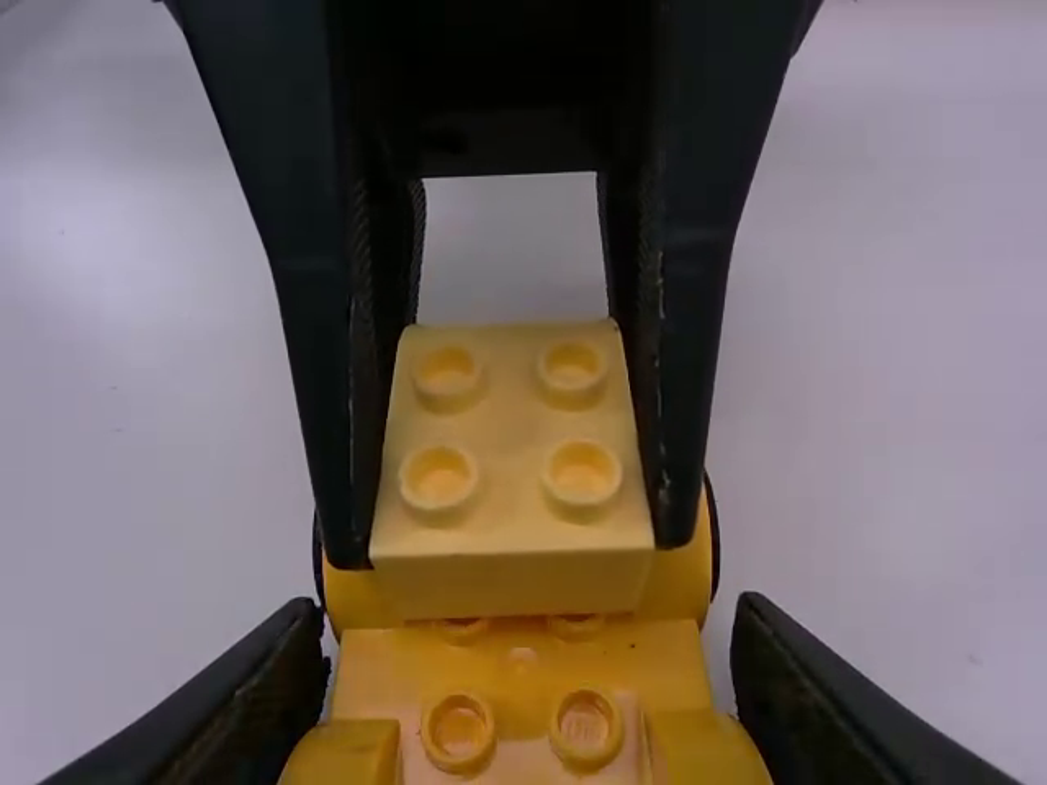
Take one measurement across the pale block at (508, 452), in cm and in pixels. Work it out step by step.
True span ≈ 4.0 cm
Opposite edges: (505, 324), (514, 613)
Apparent span = √((514 − 505)² + (613 − 324)²) = 289 px
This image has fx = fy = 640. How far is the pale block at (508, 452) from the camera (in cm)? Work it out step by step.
Depth = focal length × true span ÷ apparent span = 640 × 4.0 ÷ 289 = 8.9 cm
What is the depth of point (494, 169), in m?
0.13
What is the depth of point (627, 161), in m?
0.10
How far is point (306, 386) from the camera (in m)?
0.07
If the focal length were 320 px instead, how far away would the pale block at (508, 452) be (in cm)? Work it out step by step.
Depth = focal length × true span ÷ apparent span = 320 × 4.0 ÷ 289 = 4.4 cm
